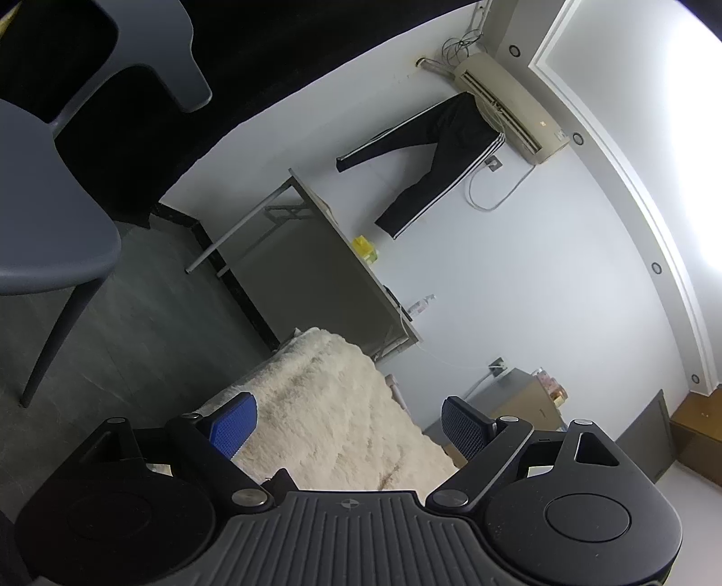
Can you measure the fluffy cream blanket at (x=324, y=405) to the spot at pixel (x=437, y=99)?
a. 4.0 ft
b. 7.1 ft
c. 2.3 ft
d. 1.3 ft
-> b. 7.1 ft
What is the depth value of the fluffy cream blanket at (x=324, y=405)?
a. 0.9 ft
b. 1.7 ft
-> b. 1.7 ft
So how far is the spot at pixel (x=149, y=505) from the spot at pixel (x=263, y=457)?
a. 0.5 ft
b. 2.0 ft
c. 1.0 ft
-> c. 1.0 ft
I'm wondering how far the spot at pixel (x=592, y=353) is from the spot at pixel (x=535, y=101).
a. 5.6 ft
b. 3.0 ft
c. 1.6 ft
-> a. 5.6 ft
